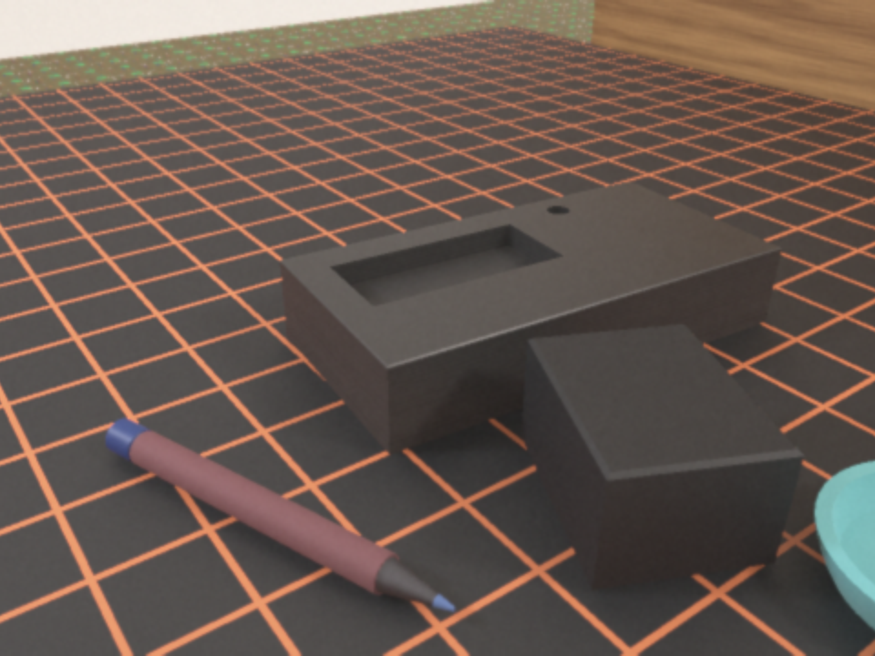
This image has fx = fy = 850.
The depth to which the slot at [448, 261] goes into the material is 0.9 centimetres.
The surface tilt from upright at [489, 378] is 0°.
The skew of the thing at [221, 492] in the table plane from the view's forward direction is 57°.
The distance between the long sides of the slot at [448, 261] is 3.3 centimetres.
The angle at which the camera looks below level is 30°.
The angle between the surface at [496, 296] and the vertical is 90°.
